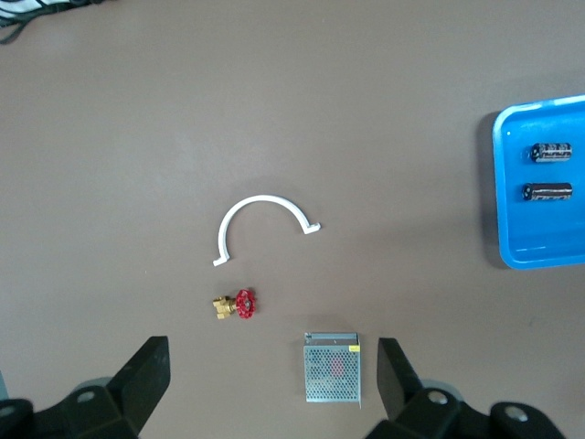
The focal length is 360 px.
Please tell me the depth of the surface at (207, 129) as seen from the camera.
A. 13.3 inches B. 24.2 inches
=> B
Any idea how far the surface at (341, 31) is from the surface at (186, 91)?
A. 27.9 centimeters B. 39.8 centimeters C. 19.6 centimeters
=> A
